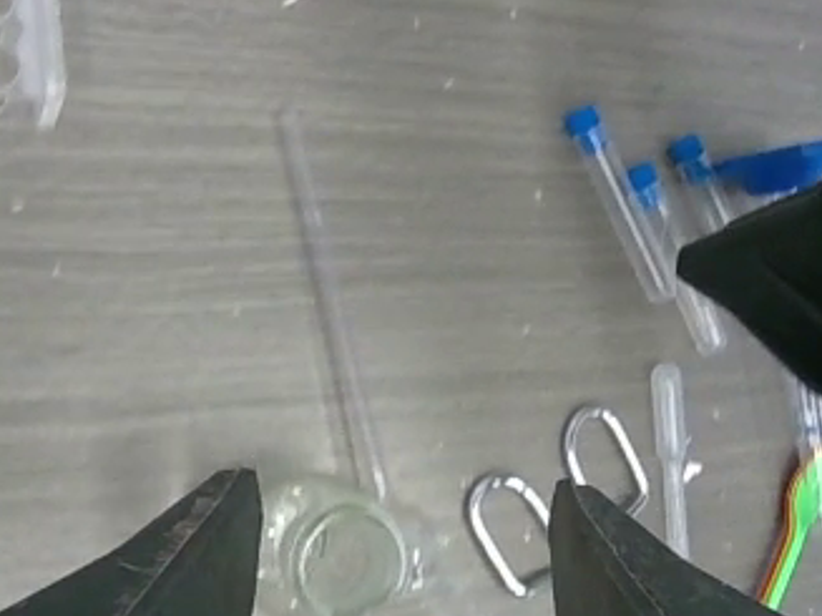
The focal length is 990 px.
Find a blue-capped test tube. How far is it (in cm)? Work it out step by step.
Position in the image: (634, 227)
Edges: (580, 110), (671, 298)
Apparent size = sqrt((671 - 580)^2 + (298 - 110)^2) = 209 px
Actual size ≈ 8.5 cm
Depth = focal length * actual size / apparent size = 990 * 8.5 / 209 = 40.3 cm
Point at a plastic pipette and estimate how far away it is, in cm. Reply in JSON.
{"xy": [662, 378], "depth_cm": 40.0}
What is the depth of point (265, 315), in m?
0.334
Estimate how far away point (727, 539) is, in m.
0.417
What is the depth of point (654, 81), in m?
0.409
